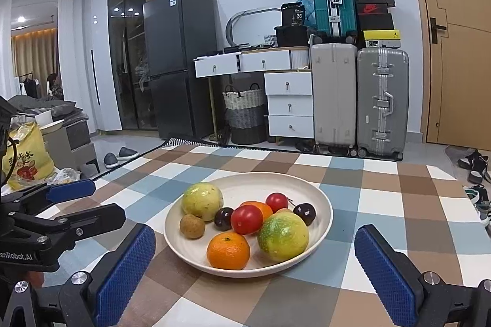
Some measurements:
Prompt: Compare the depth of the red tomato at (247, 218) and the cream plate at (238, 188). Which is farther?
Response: The cream plate.

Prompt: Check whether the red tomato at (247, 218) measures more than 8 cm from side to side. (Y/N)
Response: N.

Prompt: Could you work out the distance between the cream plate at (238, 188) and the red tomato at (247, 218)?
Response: Approx. 15 cm.

